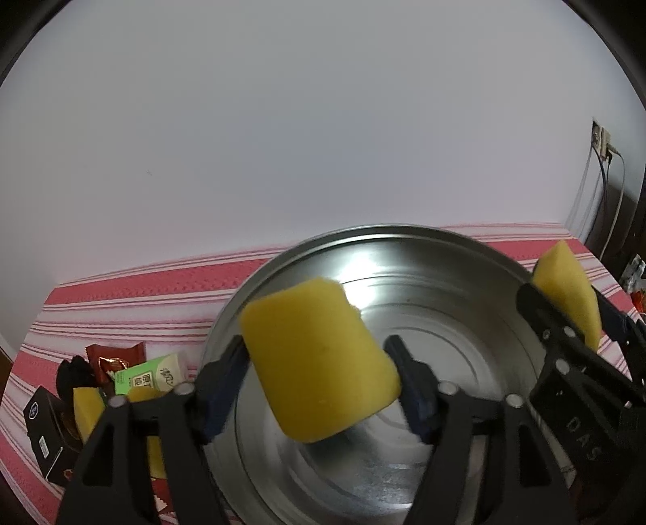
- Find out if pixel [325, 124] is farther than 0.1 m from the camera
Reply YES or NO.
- YES.
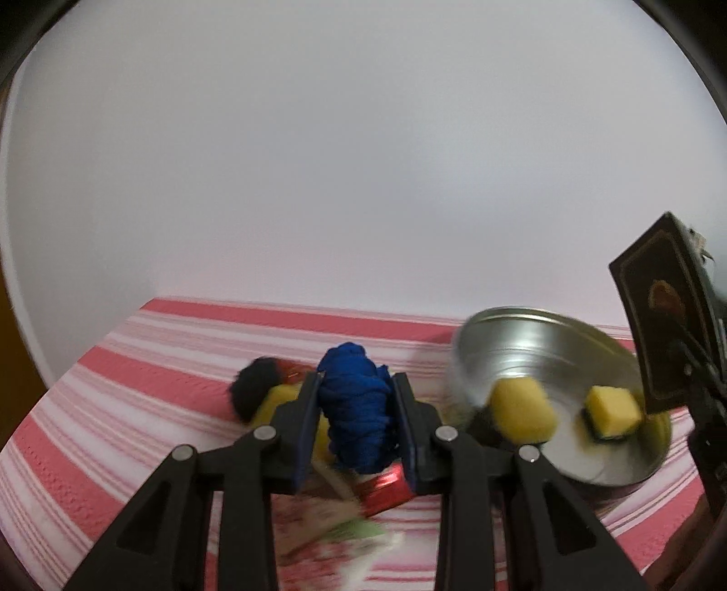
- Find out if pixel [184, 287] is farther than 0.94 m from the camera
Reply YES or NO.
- NO.
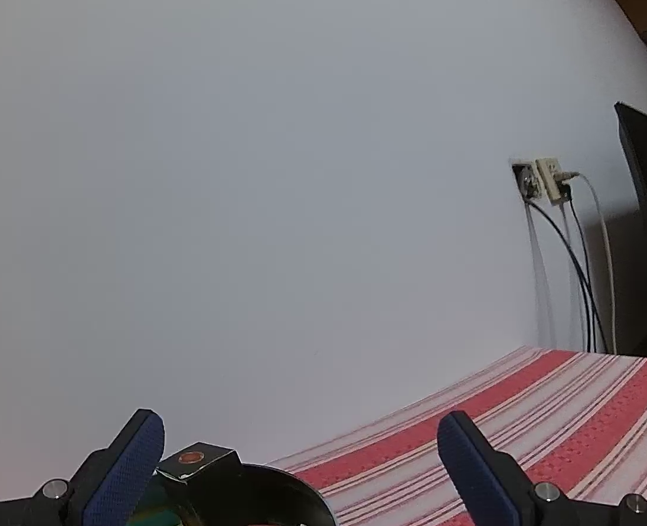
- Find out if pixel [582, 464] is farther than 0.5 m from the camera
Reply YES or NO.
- NO.
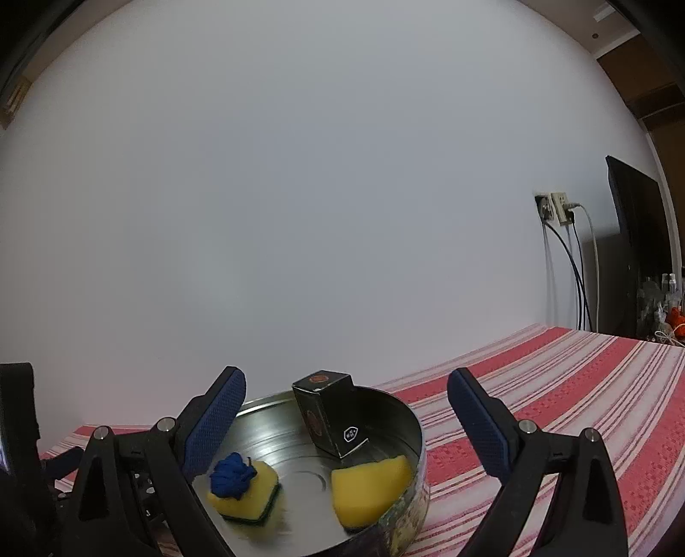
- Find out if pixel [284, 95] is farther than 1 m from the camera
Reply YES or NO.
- NO.
